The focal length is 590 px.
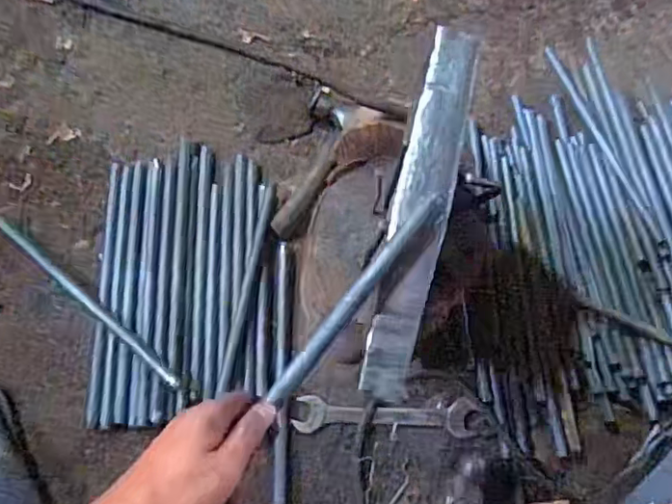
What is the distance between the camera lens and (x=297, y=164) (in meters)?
0.834

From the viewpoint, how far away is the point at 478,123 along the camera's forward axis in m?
0.865

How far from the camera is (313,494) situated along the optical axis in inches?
28.46

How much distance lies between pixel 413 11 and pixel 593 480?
28.89 inches

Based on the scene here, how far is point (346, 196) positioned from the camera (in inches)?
25.24

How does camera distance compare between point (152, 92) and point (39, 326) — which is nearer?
point (39, 326)

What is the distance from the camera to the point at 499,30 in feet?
3.011

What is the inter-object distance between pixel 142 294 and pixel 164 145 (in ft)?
0.673

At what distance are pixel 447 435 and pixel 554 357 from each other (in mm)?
172

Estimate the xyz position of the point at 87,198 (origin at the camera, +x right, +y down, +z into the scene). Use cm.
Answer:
(-32.4, -6.9, 83.3)

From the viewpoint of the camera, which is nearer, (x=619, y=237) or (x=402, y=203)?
(x=402, y=203)

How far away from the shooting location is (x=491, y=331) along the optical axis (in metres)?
0.762

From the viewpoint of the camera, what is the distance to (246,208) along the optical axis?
0.815 metres

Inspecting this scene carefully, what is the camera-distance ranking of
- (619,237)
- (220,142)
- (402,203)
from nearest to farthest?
1. (402,203)
2. (619,237)
3. (220,142)

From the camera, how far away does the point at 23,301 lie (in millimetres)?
791

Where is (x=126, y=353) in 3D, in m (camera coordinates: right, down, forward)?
(-0.248, 0.123, 0.748)

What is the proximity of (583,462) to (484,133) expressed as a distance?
1.573ft

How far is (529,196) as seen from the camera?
78.3 cm

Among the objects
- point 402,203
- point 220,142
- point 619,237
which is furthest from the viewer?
point 220,142

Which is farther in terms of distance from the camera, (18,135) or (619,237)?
(18,135)

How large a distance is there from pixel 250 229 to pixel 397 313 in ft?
1.278

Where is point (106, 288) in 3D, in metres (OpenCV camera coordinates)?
(-0.278, 0.046, 0.768)

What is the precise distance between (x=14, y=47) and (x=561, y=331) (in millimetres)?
834
